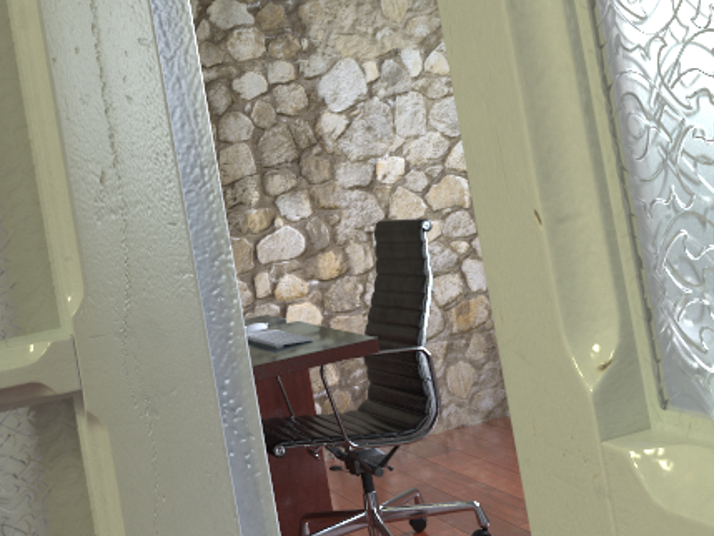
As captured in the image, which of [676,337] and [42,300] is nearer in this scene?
[676,337]

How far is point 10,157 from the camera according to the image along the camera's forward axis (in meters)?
0.88

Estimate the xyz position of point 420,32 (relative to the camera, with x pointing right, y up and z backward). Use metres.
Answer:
(0.28, 1.04, -6.45)

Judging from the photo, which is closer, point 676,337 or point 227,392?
point 676,337

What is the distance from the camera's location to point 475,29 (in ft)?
1.19

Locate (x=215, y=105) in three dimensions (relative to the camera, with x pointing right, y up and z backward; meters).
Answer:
(-0.59, 0.68, -6.19)

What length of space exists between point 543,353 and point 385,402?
4.42 meters

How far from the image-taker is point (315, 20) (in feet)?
20.7

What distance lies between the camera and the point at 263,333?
4.72 meters

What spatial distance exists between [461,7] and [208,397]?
565mm

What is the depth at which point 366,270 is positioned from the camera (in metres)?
6.41

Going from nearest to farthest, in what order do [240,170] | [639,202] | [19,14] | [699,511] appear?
1. [699,511]
2. [639,202]
3. [19,14]
4. [240,170]

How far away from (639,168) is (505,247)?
55 mm

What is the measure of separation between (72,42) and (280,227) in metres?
5.40

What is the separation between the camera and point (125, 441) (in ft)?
2.92

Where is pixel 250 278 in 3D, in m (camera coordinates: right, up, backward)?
(-0.44, -0.04, -6.26)

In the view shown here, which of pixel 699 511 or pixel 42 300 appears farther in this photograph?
pixel 42 300

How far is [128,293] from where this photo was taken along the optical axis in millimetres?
889

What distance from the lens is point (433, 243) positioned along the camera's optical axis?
6.49 metres

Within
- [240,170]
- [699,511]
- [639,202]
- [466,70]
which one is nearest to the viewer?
[699,511]

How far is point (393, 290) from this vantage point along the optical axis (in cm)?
471

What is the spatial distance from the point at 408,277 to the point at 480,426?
2.01m

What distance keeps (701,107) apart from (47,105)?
25.0 inches
